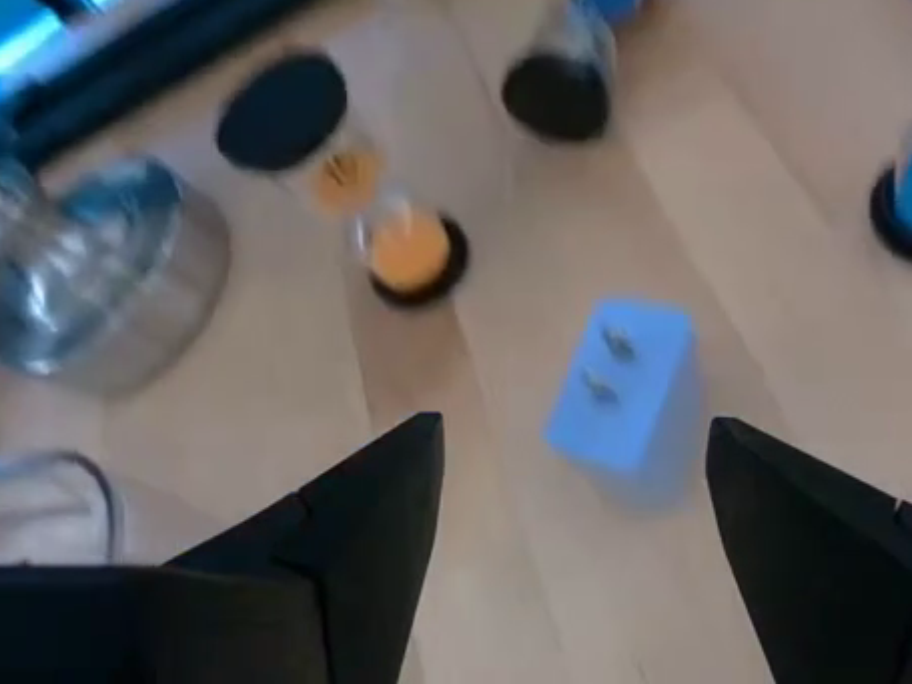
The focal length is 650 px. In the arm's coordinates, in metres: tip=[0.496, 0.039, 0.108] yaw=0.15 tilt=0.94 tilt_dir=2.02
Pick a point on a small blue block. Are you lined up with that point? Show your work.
Small blue block: pixel (624, 426)
Where the gripper would land if lowered vertically: (681, 563)
Gap right in the picture ≈ -0.002 m
Gap up in the picture ≈ 0.025 m
Picture right, in the arm's axes = (cos(yaw), sin(yaw)) = (cos(0.15), sin(0.15)) = (0.989, 0.149)
Picture up, in the arm's axes = (-sin(yaw), cos(yaw)) = (-0.149, 0.989)
Move = gap right × picture right + gap up × picture up = -0.002 × (0.989, 0.149) + 0.025 × (-0.149, 0.989) = (-0.006, 0.024) m
Goal = tip + move = (0.496, 0.039) + (-0.006, 0.024) = (0.490, 0.063) m
Length of the move = √((-0.006)² + 0.024²) = 0.025 m
Lined up (within 0.02 m)? 0.025 ≥ 0.02, so no
